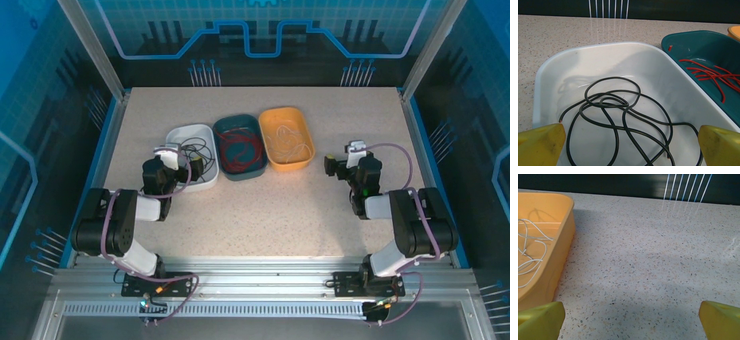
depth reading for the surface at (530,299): 12.8 cm
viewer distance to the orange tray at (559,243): 17.8 cm
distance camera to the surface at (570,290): 19.1 cm
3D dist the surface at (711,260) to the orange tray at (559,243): 24.7 cm
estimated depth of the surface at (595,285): 19.9 cm
